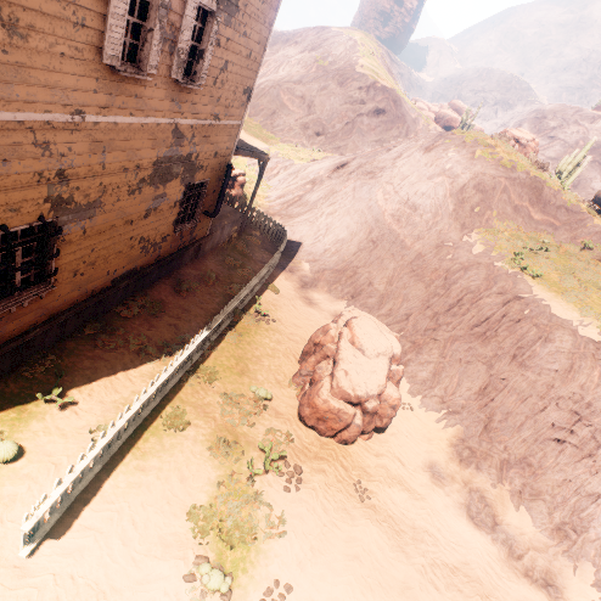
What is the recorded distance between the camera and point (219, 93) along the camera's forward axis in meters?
10.6

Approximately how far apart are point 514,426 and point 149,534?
10593 mm

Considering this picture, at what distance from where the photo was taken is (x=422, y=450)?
11062 millimetres

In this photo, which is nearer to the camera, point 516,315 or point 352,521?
point 352,521

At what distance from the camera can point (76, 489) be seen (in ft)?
21.2

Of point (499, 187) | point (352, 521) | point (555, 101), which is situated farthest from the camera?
point (555, 101)

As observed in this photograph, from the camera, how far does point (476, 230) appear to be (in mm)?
17384

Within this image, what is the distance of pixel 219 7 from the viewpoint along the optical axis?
8.88 m

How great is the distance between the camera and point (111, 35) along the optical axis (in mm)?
6452

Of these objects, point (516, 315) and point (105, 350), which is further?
point (516, 315)

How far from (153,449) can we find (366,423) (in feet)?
17.3

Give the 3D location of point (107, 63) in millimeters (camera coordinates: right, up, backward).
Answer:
(-3038, 3712, -6683)

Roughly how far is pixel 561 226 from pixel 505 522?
15.0m

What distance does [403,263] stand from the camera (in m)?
16.9

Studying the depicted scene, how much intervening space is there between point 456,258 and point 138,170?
1237cm

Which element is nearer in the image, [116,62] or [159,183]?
[116,62]

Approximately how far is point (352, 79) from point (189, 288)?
40.6m

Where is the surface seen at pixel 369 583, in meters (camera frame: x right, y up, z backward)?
(1.35, -5.54, -7.11)

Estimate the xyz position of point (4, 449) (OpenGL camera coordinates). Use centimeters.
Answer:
(-486, -248, -644)

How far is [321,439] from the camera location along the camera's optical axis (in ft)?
32.2

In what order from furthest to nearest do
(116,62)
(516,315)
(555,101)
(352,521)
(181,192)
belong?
(555,101)
(516,315)
(181,192)
(352,521)
(116,62)

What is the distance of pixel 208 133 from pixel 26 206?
230 inches

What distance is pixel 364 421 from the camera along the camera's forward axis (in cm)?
1004
